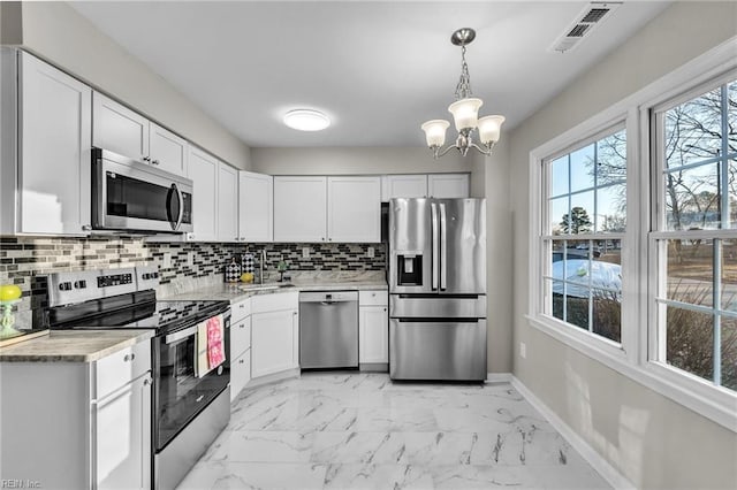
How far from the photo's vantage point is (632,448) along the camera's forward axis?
1.83 meters

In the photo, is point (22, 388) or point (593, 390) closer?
point (22, 388)

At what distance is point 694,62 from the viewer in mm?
1495

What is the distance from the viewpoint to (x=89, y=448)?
4.70 ft

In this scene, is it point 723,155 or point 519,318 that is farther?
point 519,318

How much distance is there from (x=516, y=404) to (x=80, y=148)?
11.1 feet

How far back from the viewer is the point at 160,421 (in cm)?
184

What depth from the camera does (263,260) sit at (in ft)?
14.0

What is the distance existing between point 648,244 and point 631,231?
11 centimetres

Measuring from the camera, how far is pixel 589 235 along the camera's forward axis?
2.35 meters

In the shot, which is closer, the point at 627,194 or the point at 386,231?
the point at 627,194

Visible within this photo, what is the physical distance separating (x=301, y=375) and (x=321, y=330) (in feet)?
1.61

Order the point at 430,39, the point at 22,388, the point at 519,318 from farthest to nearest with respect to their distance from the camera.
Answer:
the point at 519,318, the point at 430,39, the point at 22,388

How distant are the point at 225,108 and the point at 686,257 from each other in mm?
3070

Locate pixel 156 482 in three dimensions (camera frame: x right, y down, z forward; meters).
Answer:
(-1.04, 1.17, 1.81)

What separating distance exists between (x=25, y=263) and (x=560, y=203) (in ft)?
10.8

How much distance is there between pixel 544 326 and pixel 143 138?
10.0 feet

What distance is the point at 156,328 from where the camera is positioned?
1797mm

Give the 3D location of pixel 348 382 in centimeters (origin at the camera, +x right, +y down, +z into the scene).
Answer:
(-19, 131, 350)

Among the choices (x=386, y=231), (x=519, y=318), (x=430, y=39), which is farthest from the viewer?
(x=386, y=231)

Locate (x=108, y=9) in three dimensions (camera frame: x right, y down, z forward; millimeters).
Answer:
(-1198, -1086, 1694)

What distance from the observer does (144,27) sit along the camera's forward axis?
1.83 m

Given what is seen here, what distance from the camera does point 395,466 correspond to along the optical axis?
215cm
